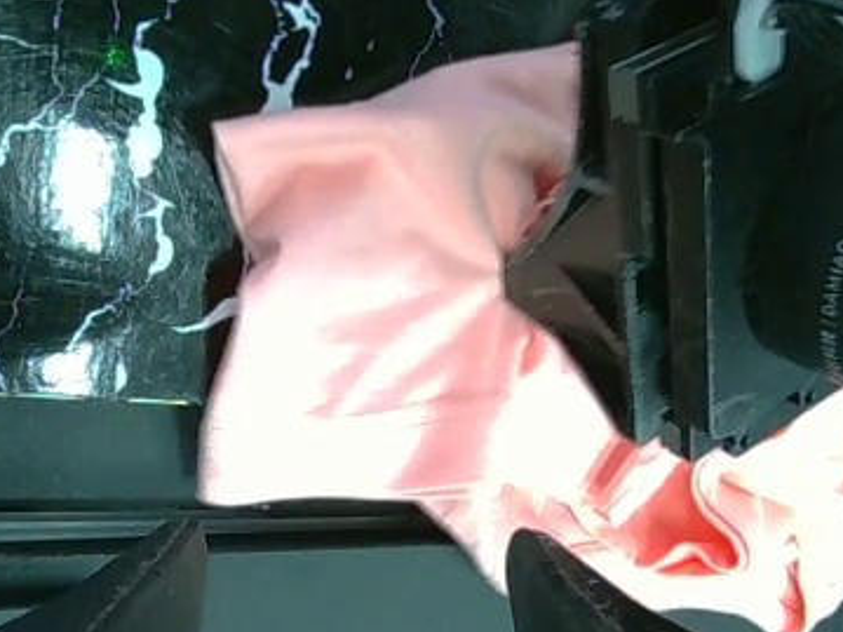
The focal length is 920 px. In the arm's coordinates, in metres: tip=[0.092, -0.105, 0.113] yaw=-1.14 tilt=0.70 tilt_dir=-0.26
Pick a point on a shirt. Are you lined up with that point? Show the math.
Shirt: pixel (388, 334)
Where the gripper would land if it went straight down: (161, 385)
Offset right in the picture ≈ 0.064 m
Offset up in the picture ≈ 0.009 m
Picture right, in the arm's axes = (cos(yaw), sin(yaw)) = (cos(-1.14), sin(-1.14)) = (0.418, -0.909)
Picture up, in the arm's axes = (-sin(yaw), cos(yaw)) = (0.909, 0.418)
Move = offset right · picture right + offset up · picture up = 0.064 · (0.418, -0.909) + 0.009 · (0.909, 0.418) = (0.035, -0.054) m
Target = tip + move = (0.092, -0.105) + (0.035, -0.054) = (0.127, -0.159) m
Distance to move = √(0.035² + (-0.054)²) = 0.064 m
Lined up (within 0.02 m)? 0.064 ≥ 0.02, so no
